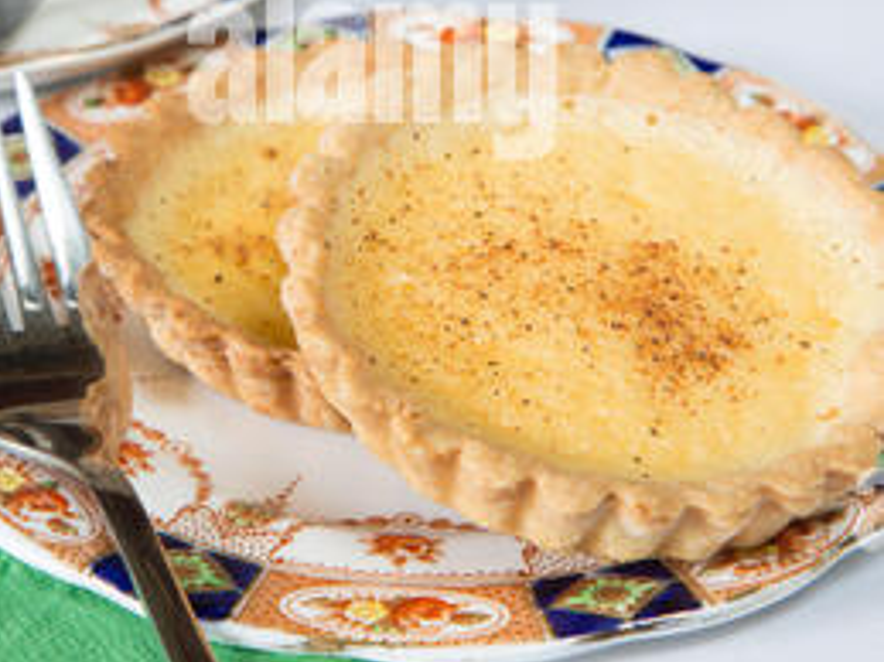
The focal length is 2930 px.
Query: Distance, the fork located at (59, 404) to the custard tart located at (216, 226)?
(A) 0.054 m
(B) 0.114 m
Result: A
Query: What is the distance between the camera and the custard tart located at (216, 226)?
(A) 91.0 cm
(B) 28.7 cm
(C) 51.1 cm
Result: C
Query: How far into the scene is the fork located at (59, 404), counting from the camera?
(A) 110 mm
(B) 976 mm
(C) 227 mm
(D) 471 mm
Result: D
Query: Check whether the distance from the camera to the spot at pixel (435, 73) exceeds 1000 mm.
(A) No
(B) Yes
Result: A
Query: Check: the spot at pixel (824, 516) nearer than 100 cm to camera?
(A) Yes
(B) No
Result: A
